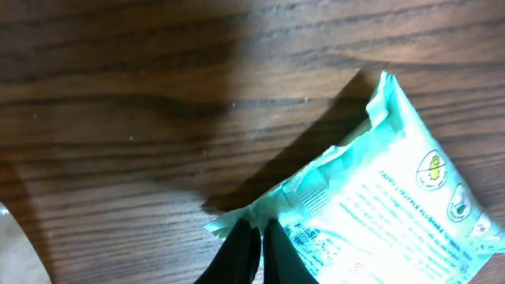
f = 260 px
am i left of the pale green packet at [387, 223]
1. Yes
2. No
1
